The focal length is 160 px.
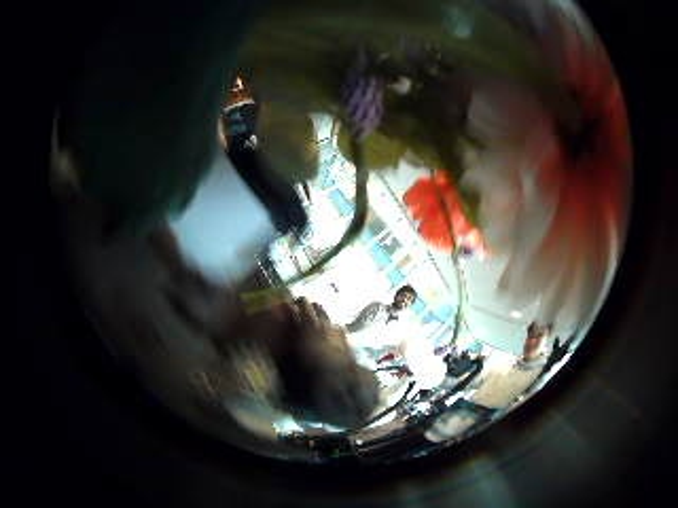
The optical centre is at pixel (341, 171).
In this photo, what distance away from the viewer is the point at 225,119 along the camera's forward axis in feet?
6.711

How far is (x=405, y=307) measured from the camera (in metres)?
0.950

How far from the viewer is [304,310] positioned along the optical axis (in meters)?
0.283

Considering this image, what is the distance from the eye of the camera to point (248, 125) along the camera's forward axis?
226.0 centimetres

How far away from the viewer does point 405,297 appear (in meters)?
0.974
